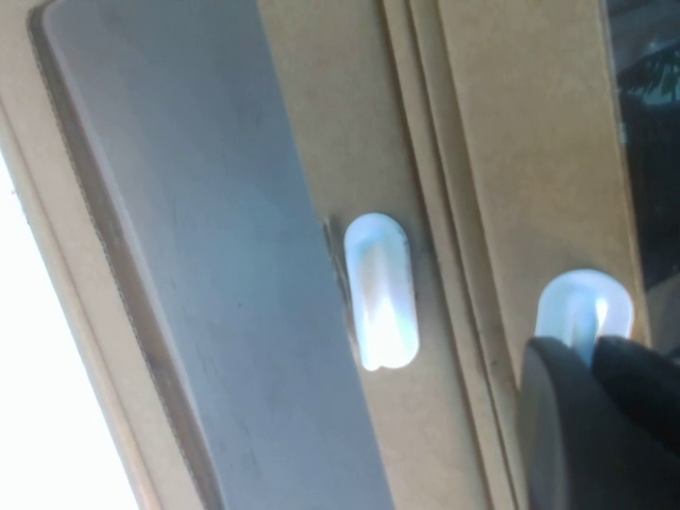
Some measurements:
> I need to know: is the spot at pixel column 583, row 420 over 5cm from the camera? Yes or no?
yes
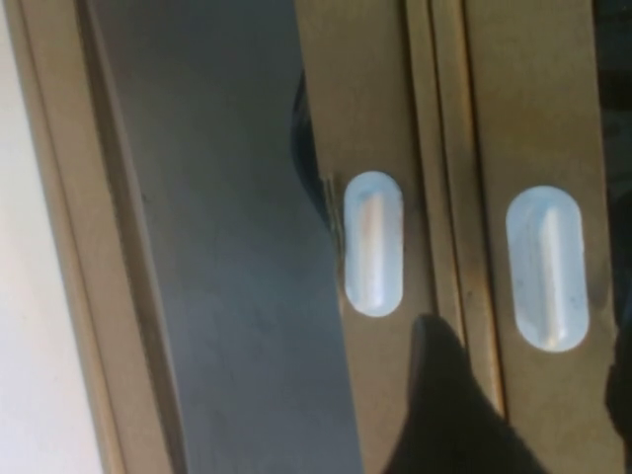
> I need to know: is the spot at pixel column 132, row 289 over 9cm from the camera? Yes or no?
yes
